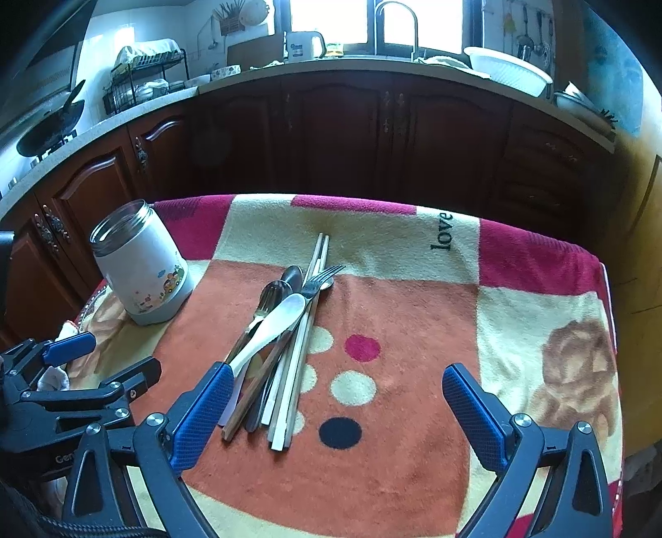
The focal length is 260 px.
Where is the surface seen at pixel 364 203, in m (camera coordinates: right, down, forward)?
(0.040, -0.114, 0.306)

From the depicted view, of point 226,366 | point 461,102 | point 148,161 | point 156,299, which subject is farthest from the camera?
point 148,161

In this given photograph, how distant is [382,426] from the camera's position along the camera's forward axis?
18.6 cm

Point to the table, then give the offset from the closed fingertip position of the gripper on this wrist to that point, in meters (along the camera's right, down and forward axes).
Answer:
[414, 257], offset (0.093, -0.079, 0.155)

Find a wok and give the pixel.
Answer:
(49, 128)

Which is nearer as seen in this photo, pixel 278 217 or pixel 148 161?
pixel 278 217

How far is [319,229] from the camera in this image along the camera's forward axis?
311 millimetres

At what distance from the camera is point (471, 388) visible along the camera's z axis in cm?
8.8

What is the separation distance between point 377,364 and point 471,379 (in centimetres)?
13.5

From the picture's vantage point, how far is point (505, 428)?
2.42 inches

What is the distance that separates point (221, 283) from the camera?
29.9 cm

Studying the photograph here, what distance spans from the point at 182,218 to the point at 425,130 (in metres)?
0.792

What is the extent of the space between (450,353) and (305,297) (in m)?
0.151

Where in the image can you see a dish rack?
[140, 82]

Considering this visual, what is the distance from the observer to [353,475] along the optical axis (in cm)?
16.0

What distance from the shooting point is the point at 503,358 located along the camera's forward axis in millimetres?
214

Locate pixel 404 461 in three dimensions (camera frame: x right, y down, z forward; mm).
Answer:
(56, 131, 163)

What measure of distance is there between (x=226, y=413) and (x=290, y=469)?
2.92 inches

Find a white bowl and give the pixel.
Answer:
(509, 74)

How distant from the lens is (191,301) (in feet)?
0.927

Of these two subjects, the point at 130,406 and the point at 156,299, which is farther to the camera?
the point at 156,299
